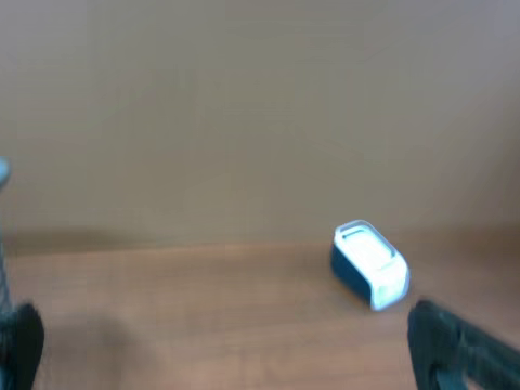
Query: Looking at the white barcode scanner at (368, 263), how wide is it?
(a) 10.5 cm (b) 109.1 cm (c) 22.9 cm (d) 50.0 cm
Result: a
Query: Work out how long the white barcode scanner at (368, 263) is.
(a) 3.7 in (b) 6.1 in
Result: b
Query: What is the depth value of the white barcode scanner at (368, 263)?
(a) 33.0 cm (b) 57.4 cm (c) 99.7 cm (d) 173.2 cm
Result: b
